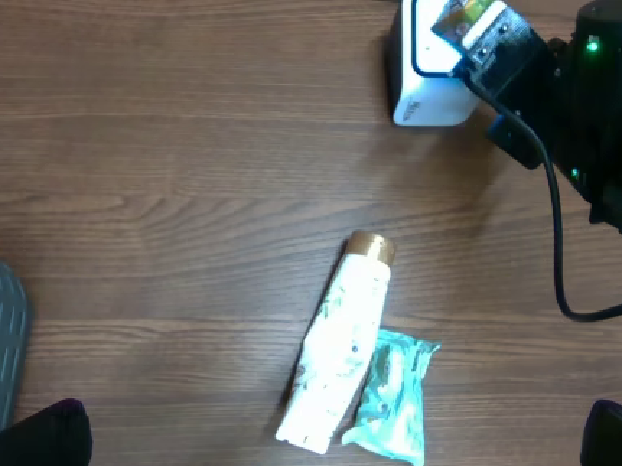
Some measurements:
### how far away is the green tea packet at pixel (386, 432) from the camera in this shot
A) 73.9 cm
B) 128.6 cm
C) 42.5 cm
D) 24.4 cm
C

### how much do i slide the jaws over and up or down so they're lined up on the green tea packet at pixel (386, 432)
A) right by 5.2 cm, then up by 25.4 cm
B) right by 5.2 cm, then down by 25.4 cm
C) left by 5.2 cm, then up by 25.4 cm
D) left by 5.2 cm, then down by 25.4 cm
B

